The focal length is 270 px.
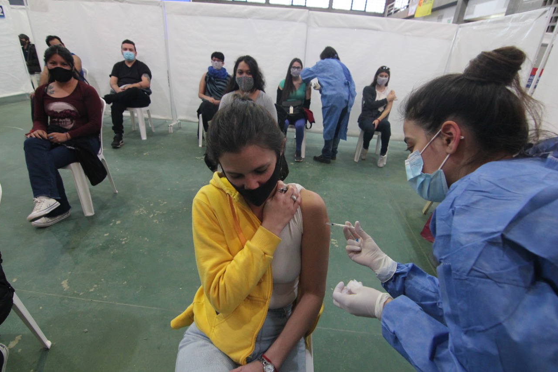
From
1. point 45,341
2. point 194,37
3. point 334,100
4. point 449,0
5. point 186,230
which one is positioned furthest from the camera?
point 449,0

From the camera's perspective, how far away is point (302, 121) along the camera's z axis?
4026mm

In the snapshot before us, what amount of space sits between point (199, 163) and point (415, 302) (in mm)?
3136

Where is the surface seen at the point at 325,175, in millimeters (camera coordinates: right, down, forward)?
(607, -140, 3566)

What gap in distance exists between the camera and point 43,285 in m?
1.71

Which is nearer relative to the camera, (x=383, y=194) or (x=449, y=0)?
(x=383, y=194)

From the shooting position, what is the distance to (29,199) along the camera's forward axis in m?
2.58

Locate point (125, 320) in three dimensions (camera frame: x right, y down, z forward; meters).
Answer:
(-0.85, 0.75, 1.52)

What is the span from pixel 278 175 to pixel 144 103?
4101mm

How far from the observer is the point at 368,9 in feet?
38.9

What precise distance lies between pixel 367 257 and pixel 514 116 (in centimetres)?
66

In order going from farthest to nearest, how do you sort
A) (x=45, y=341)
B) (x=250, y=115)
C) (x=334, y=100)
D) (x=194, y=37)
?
(x=194, y=37), (x=334, y=100), (x=45, y=341), (x=250, y=115)

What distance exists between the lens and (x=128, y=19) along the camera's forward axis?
4477 millimetres

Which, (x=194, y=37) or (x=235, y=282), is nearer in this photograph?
(x=235, y=282)

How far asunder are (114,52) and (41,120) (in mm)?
3079

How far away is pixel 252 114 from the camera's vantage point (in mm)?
865

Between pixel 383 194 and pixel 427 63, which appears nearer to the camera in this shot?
pixel 383 194

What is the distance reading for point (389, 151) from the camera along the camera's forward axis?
192 inches

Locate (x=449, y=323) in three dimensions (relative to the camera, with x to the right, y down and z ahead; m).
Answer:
(0.37, 0.30, 0.59)

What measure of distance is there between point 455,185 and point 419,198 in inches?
112

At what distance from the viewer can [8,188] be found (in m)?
2.72

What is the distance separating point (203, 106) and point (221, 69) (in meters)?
0.68

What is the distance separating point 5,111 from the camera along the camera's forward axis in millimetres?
5284
